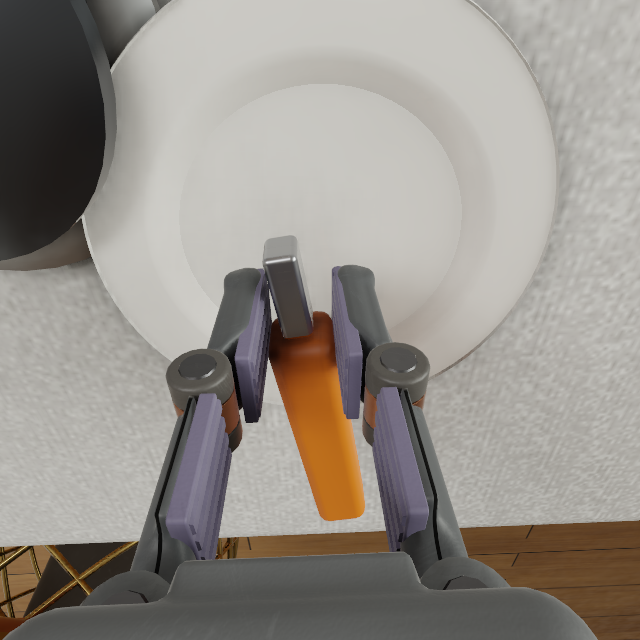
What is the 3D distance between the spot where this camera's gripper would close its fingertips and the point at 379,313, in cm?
2.7

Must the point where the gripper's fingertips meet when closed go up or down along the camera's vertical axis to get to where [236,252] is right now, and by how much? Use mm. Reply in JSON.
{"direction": "up", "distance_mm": 29}

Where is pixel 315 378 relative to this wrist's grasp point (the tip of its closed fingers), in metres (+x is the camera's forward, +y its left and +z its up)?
(0.005, -0.004, -0.017)

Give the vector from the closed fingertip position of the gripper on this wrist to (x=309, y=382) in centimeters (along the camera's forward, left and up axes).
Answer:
(0.6, -0.3, -1.9)

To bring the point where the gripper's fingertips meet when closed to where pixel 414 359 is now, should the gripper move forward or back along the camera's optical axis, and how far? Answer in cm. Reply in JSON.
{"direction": "back", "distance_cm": 3.4}

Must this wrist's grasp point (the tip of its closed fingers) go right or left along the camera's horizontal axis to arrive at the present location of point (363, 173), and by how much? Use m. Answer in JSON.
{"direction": "right", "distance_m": 0.022}

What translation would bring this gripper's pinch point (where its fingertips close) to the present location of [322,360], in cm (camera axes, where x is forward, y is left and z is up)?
(0.0, -0.7, -1.1)

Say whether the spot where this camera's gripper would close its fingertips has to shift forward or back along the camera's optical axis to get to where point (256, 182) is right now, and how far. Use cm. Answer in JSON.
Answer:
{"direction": "forward", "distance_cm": 2.9}

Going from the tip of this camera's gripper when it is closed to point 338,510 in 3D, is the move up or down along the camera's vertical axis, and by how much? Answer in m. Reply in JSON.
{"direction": "down", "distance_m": 0.083}

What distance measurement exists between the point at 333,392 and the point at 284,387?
16 millimetres

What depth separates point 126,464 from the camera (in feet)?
0.887

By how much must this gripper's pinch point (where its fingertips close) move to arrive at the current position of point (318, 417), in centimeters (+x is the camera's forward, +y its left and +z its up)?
(1.7, -0.5, -3.3)

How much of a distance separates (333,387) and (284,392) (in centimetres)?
1.6

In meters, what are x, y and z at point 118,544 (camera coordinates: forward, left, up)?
(0.772, 0.354, -0.395)

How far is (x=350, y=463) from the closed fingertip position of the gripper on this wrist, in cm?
6.9

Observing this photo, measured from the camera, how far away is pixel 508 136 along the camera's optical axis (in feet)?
0.495

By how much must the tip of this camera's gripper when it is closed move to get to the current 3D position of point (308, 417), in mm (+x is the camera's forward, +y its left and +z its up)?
(17, -2, -33)

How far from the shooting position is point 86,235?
166mm

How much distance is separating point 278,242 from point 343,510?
0.129 m

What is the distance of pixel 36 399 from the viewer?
0.235 metres
